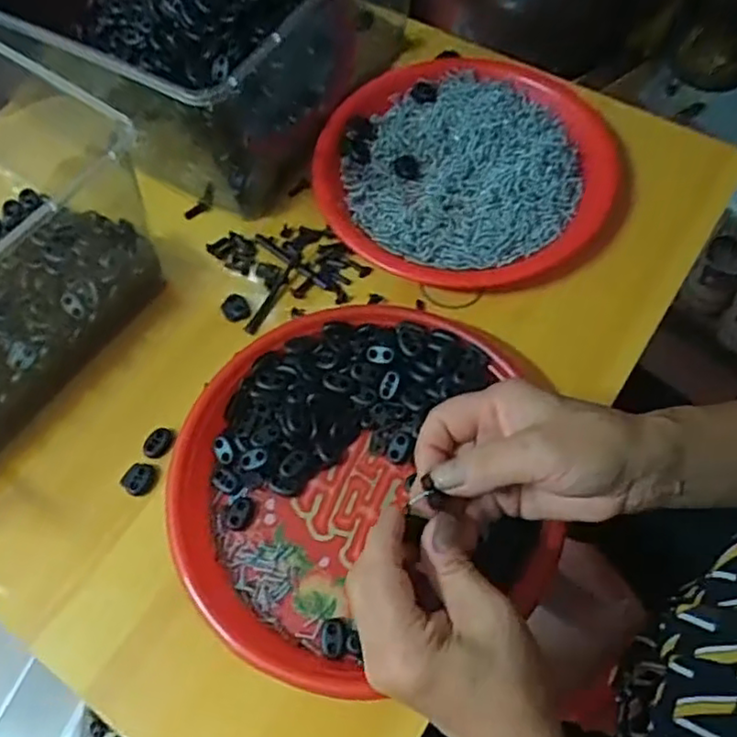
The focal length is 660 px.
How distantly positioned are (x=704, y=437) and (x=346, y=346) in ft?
0.735

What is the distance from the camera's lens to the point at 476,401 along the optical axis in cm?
34.6

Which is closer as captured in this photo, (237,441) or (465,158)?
(237,441)

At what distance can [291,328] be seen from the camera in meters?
0.458

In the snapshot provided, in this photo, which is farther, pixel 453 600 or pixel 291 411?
pixel 291 411

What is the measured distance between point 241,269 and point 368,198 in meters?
0.118

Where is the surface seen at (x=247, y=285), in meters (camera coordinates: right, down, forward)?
(-0.092, -0.063, 0.501)

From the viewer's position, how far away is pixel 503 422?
1.104 feet

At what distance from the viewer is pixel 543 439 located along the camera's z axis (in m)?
0.313

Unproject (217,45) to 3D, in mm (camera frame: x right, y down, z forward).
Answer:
(-119, -255, 518)

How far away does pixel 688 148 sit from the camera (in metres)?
0.550

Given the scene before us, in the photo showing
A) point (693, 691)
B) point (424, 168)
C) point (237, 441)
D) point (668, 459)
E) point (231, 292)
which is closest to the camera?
point (693, 691)

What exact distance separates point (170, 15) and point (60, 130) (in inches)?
5.34

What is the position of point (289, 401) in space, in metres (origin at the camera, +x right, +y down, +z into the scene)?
(-0.053, 0.022, 0.437)

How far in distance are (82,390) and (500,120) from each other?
0.398m

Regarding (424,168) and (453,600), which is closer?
(453,600)

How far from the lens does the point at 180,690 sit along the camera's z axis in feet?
1.234

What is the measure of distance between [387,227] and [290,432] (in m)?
0.187

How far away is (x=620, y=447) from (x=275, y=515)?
21.5cm

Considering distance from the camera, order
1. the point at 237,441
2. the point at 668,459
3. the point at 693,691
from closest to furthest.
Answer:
the point at 693,691
the point at 668,459
the point at 237,441

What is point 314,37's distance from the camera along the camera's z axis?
544mm

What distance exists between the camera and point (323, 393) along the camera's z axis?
43.8 centimetres

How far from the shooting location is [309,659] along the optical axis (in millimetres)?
375
